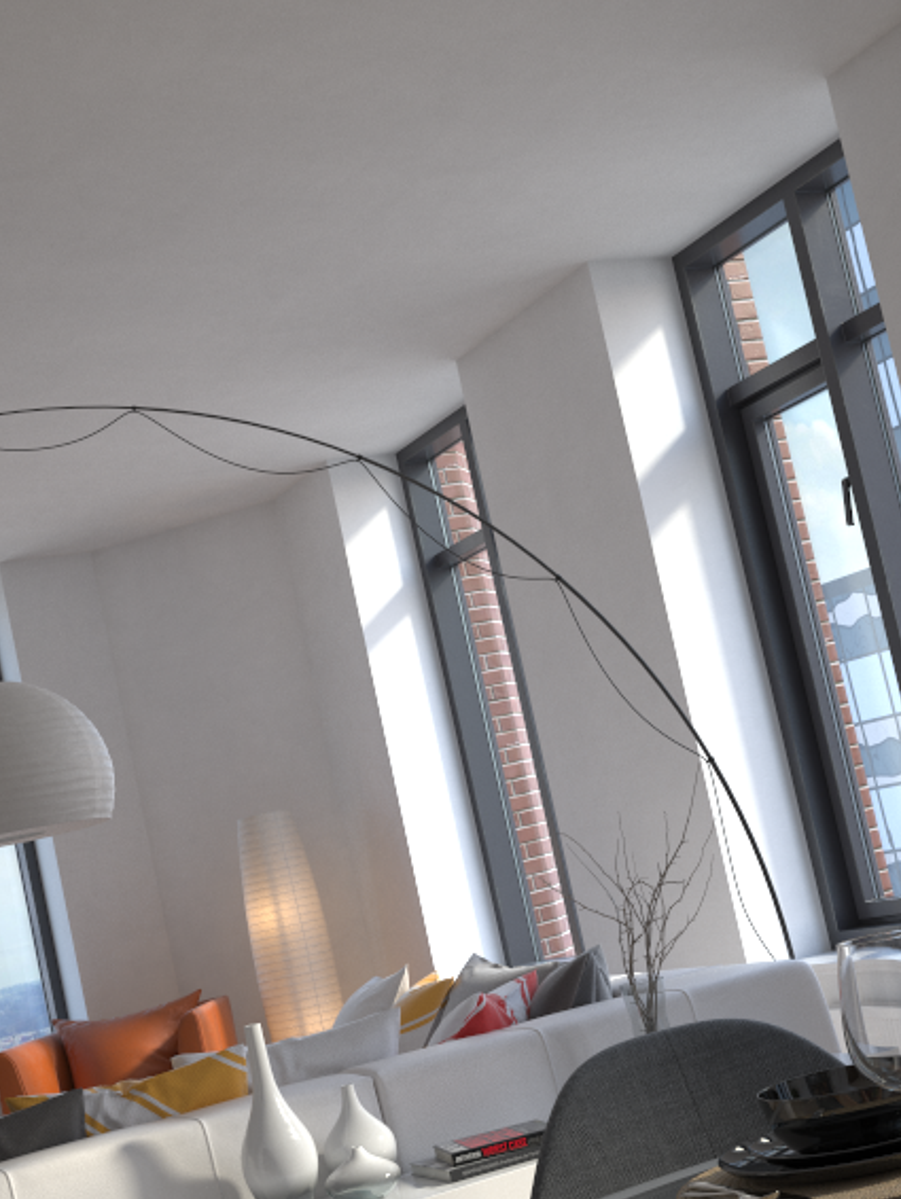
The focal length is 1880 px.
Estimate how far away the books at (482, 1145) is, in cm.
397.3
